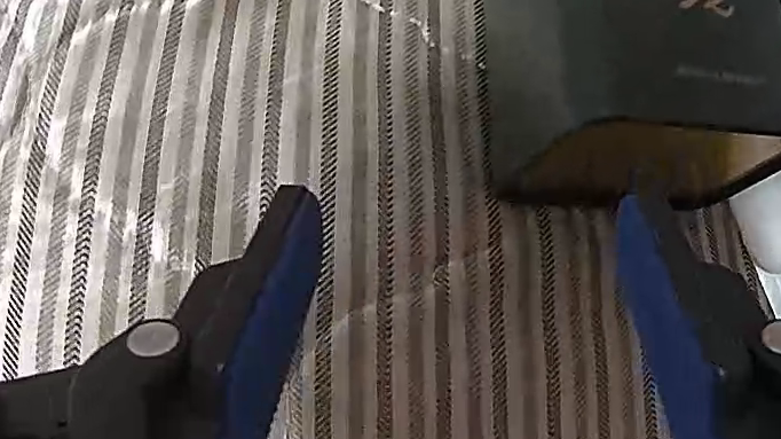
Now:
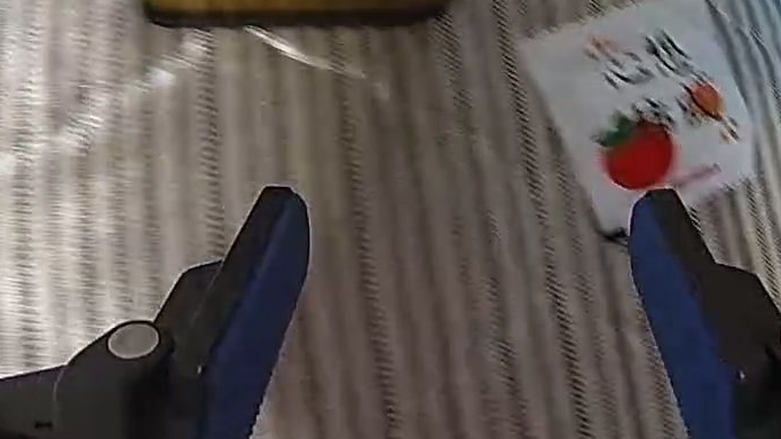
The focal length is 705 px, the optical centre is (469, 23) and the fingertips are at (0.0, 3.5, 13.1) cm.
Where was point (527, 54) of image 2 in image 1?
[761, 240]
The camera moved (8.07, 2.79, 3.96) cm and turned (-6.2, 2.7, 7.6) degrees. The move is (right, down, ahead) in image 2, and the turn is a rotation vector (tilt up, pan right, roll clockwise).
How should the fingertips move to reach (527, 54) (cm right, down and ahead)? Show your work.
Match in image 1: (761, 240)
Lens distortion: too large to triangulate
Depth ≈ 19.7 cm
Right of the camera = (x - centre x) · depth / focal length = (527 - 469) · 19.7 / 705 = 1.6 cm
Down from the camera = (y - centre y) · depth / focal length = (54 - 23) · 19.7 / 705 = 0.9 cm
Offset = (right, down, depth) - fingertips = (1.6, 0.9, 19.7) - (0.0, 3.5, 13.1) = (1.6, -2.6, 6.6) cm
Between the fingers? no
